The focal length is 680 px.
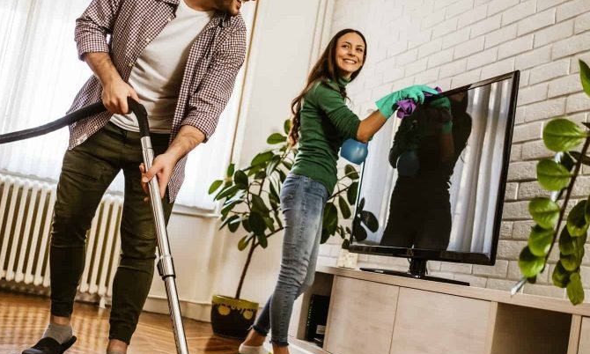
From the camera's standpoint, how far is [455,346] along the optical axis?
216cm

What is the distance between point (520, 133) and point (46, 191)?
2.94 meters

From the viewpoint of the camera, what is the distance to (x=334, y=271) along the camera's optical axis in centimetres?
307

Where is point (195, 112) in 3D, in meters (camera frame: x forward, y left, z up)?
(2.05, 0.30, 0.20)

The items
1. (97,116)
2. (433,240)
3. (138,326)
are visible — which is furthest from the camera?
(138,326)

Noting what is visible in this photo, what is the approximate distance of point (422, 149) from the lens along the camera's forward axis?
9.42ft

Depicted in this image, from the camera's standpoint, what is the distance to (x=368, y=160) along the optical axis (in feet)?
11.0

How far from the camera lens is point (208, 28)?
84.8 inches

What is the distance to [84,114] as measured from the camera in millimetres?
2019

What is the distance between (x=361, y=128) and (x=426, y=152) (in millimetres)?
364

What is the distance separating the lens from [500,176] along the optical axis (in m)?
2.37

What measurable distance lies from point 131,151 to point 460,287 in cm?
113

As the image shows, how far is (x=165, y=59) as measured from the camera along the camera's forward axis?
84.1 inches

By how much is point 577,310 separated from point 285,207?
4.22 ft

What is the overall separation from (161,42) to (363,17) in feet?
8.51

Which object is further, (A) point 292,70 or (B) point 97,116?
(A) point 292,70

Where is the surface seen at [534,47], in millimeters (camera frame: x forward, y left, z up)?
(2751, -964, 518)

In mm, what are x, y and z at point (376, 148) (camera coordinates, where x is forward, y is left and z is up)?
(3287, -392, 138)

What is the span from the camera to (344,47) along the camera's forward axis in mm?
2877

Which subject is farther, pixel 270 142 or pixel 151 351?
pixel 270 142

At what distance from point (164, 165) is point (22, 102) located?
9.35 ft

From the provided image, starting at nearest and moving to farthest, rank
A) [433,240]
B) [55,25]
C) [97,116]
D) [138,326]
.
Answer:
1. [97,116]
2. [433,240]
3. [138,326]
4. [55,25]
